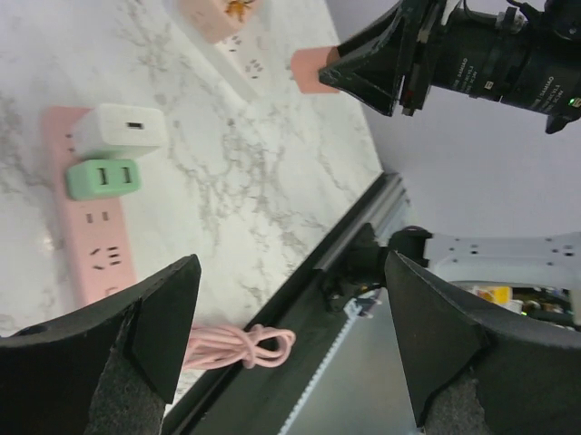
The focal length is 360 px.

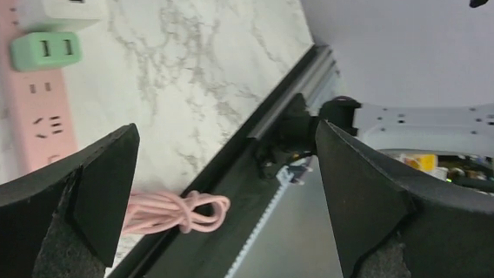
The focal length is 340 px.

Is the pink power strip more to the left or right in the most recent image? left
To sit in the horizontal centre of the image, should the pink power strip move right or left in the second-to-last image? right
